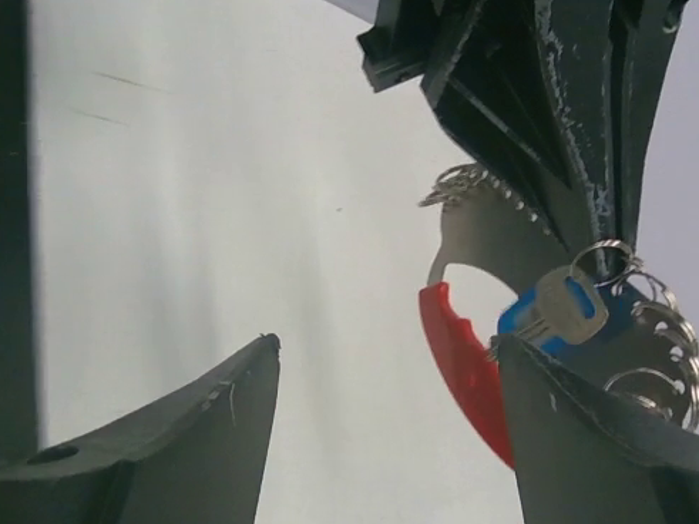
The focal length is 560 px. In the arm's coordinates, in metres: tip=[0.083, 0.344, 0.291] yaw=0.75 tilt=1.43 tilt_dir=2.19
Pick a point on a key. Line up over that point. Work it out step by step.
Key: pixel (564, 306)
Going straight down, the gripper lands at: (78, 474)
Gap right in the image ≈ 0.059 m
Gap up in the image ≈ 0.024 m
Image right, in the arm's axes = (cos(yaw), sin(yaw)) = (cos(0.75), sin(0.75)) = (0.732, 0.682)
Image up, in the arm's axes = (-sin(yaw), cos(yaw)) = (-0.682, 0.732)
Move = gap right × image right + gap up × image up = 0.059 × (0.732, 0.682) + 0.024 × (-0.682, 0.732) = (0.027, 0.058) m
Target = tip + move = (0.083, 0.344) + (0.027, 0.058) = (0.110, 0.402) m
Distance to move = √(0.027² + 0.058²) = 0.064 m
Lined up before the move (within 0.02 m)? 0.064 ≥ 0.02, so no
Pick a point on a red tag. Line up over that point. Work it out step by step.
Red tag: pixel (460, 362)
Going straight down, the gripper lands at: (78, 474)
Gap right in the image ≈ 0.080 m
Gap up in the image ≈ 0.028 m
Image right, in the arm's axes = (cos(yaw), sin(yaw)) = (cos(0.75), sin(0.75)) = (0.732, 0.682)
Image up, in the arm's axes = (-sin(yaw), cos(yaw)) = (-0.682, 0.732)
Move = gap right × image right + gap up × image up = 0.080 × (0.732, 0.682) + 0.028 × (-0.682, 0.732) = (0.039, 0.075) m
Target = tip + move = (0.083, 0.344) + (0.039, 0.075) = (0.122, 0.419) m
Distance to move = √(0.039² + 0.075²) = 0.085 m
Lined up before the move (within 0.02 m)? 0.085 ≥ 0.02, so no
